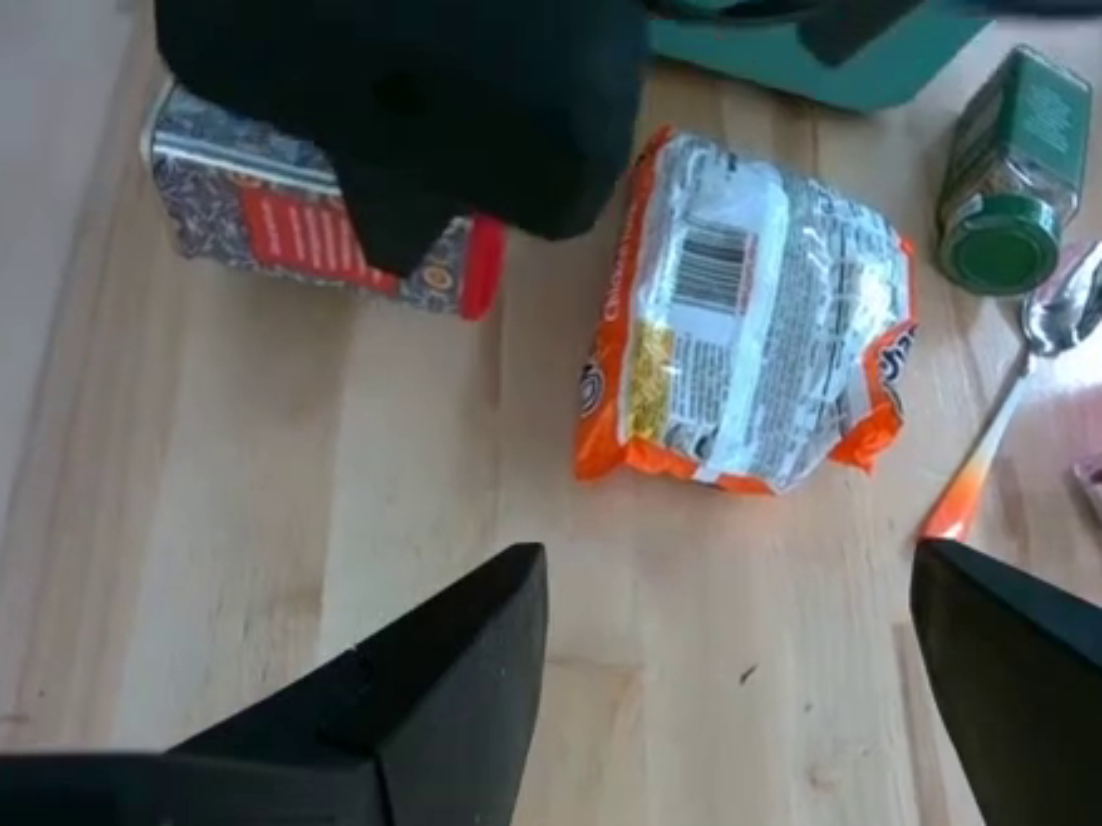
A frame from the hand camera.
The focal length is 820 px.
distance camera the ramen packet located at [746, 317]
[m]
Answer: Roughly 0.258 m.
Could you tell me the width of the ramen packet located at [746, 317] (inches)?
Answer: Roughly 4.2 in.
